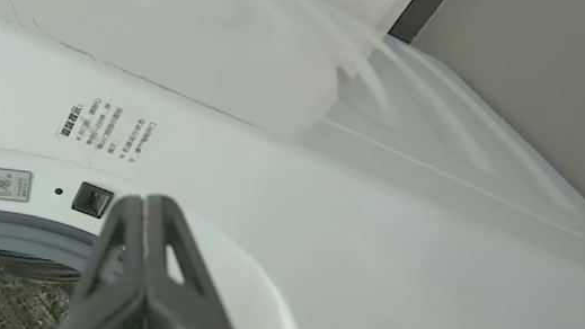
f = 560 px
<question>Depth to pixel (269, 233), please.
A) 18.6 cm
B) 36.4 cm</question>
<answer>B)</answer>
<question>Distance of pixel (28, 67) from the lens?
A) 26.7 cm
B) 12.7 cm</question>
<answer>A)</answer>
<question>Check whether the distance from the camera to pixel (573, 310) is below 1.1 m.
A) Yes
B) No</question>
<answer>A)</answer>
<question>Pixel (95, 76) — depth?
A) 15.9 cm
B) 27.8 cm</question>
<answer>B)</answer>
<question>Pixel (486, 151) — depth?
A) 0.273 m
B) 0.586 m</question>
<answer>B)</answer>
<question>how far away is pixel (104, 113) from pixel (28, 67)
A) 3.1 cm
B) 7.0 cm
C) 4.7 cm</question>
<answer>C)</answer>
